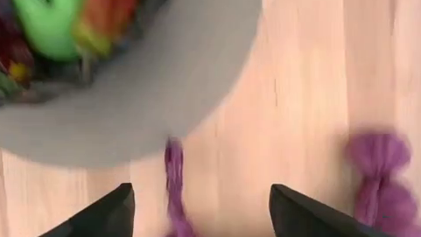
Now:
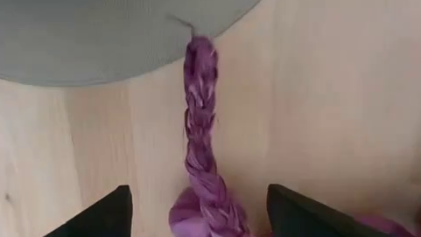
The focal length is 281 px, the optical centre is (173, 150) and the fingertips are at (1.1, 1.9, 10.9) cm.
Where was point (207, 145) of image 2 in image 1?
[180, 200]
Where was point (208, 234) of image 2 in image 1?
out of view
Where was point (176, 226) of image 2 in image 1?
out of view
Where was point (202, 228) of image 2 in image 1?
out of view
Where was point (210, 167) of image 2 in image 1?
[183, 213]
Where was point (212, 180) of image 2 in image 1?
[186, 220]
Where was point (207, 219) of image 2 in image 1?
out of view
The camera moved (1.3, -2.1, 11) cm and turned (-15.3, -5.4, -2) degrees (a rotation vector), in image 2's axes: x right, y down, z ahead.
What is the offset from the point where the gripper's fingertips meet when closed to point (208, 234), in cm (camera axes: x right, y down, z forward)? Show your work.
Match in image 1: out of view, so can't triangulate
Estimated depth ~ 16.3 cm
Right of the camera = (x - centre x) * depth / focal length = (208 - 173) * 16.3 / 281 = 2.0 cm
Down from the camera = (y - centre y) * depth / focal length = (234 - 150) * 16.3 / 281 = 4.9 cm
From the fingertips = (right, down, depth) - fingertips = (2.0, 4.9, 16.3) - (1.1, 1.9, 10.9) = (0.9, 3.0, 5.4) cm
Is that point where the fingertips would close? no
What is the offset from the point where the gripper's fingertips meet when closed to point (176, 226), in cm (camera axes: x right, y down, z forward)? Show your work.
Match in image 1: out of view, so can't triangulate
Estimated depth ~ 18.2 cm
Right of the camera = (x - centre x) * depth / focal length = (176 - 173) * 18.2 / 281 = 0.2 cm
Down from the camera = (y - centre y) * depth / focal length = (226 - 150) * 18.2 / 281 = 4.9 cm
From the fingertips = (right, down, depth) - fingertips = (0.2, 4.9, 18.2) - (1.1, 1.9, 10.9) = (-0.9, 3.0, 7.3) cm
Is that point where the fingertips would close? no
